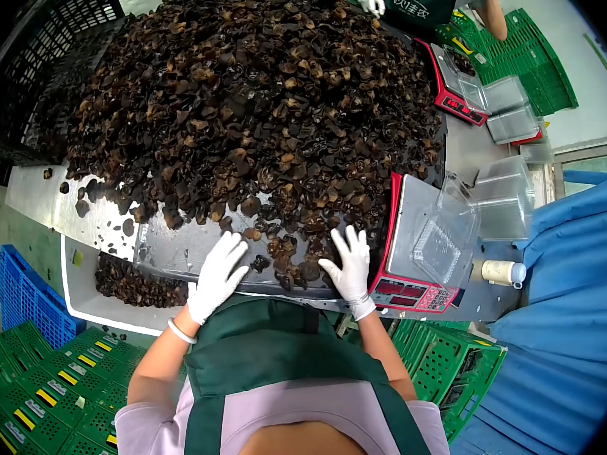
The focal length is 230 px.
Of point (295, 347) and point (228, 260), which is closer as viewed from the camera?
point (295, 347)

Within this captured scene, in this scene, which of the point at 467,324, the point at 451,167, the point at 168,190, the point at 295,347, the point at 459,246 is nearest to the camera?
the point at 295,347

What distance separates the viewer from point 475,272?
26.47 inches

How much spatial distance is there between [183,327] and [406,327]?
31.03 inches

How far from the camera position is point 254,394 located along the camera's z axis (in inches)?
7.03

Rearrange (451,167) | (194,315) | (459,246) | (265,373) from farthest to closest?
(451,167), (459,246), (194,315), (265,373)

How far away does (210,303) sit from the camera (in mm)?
405

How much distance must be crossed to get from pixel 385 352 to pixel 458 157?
67.9cm

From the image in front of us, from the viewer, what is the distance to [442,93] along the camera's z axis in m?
0.591

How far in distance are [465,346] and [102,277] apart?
55.26 inches

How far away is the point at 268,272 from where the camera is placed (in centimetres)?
49.7

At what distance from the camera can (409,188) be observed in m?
0.471

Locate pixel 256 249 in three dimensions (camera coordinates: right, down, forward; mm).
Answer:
(-100, 47, 492)

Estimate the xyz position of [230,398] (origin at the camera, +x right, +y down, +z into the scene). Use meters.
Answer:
(-0.070, 0.166, 0.175)

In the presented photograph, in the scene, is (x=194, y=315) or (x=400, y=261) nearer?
(x=194, y=315)

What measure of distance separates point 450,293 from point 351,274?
0.339 meters

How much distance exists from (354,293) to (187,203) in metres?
0.389

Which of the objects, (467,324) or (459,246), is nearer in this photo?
(459,246)

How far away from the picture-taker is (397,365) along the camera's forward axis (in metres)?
0.372

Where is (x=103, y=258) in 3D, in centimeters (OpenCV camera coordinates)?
(-91.4, 13.6, 77.2)

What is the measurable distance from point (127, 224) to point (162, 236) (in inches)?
3.62

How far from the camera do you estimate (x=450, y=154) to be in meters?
0.648

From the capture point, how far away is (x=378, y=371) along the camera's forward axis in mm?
236
